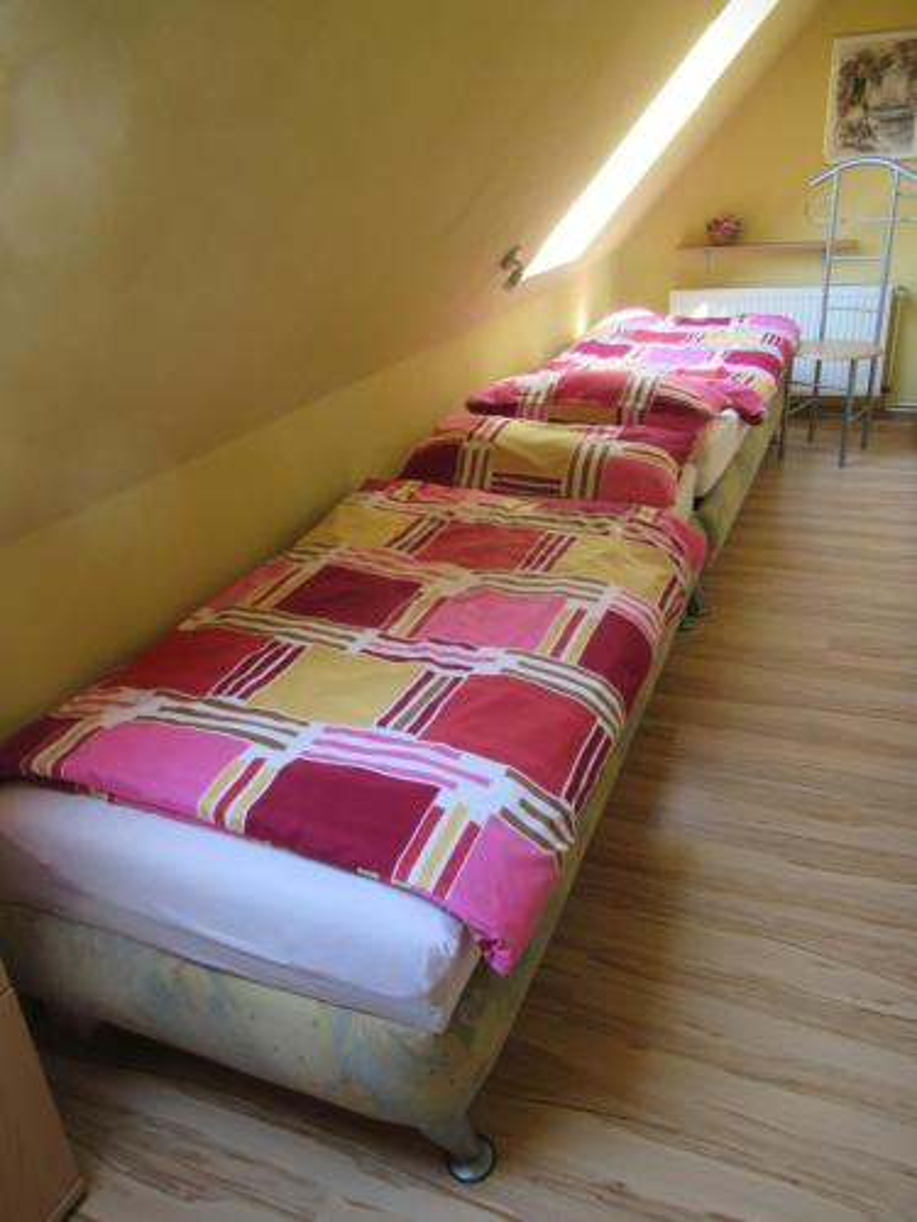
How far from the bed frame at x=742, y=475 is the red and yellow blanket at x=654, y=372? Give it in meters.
0.44
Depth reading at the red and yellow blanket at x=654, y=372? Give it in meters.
4.05
